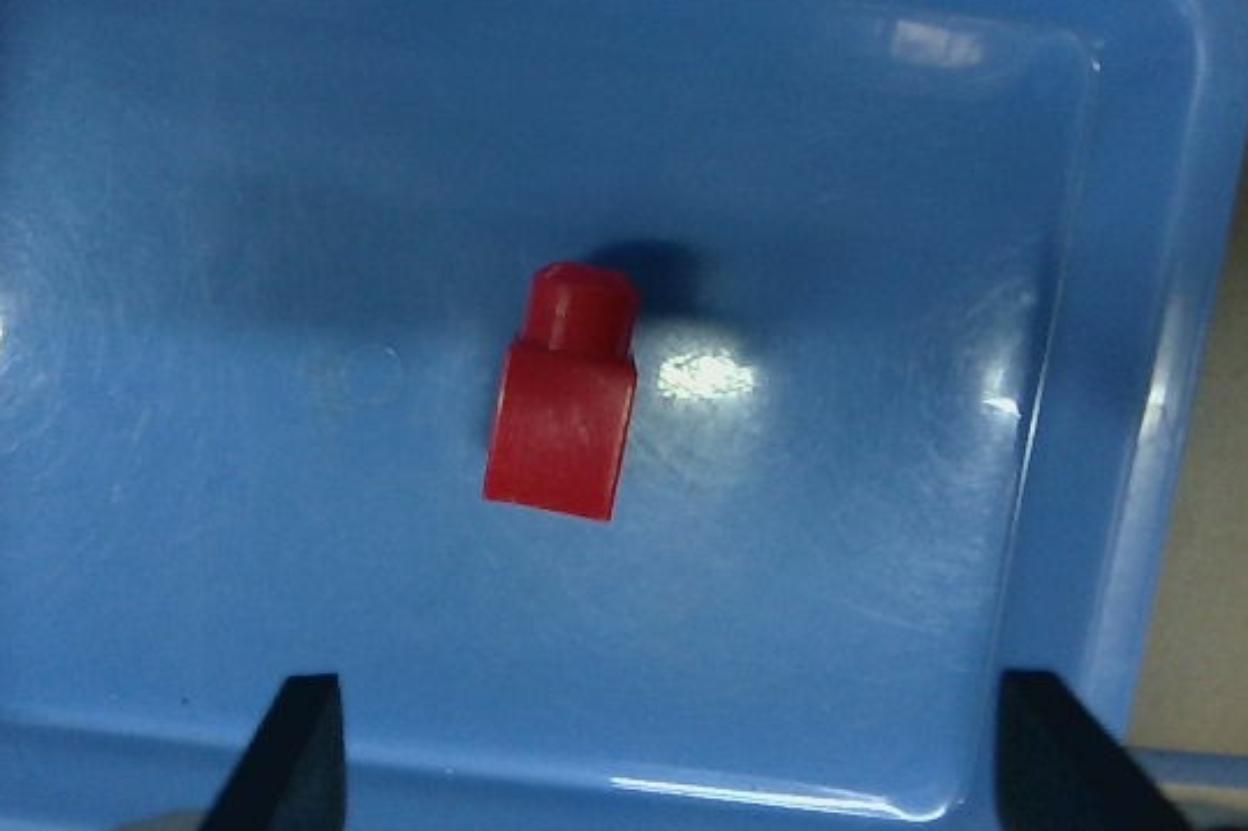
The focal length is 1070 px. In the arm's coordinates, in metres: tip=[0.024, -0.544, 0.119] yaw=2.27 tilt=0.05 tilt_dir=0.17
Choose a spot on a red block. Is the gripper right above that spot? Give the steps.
Red block: at (568, 390)
Where the gripper would land: (650, 448)
Gap right in the picture ≈ -0.020 m
Gap up in the picture ≈ 0.023 m
Picture right, in the arm's axes = (cos(yaw), sin(yaw)) = (cos(2.27), sin(2.27)) = (-0.644, 0.765)
Picture up, in the arm's axes = (-sin(yaw), cos(yaw)) = (-0.765, -0.644)
Move = gap right × picture right + gap up × picture up = -0.020 × (-0.644, 0.765) + 0.023 × (-0.765, -0.644) = (-0.005, -0.030) m
Goal = tip + move = (0.024, -0.544) + (-0.005, -0.030) = (0.019, -0.574) m
Distance to move = √((-0.005)² + (-0.030)²) = 0.030 m
Lined up (within 0.02 m)? 0.030 ≥ 0.02, so no
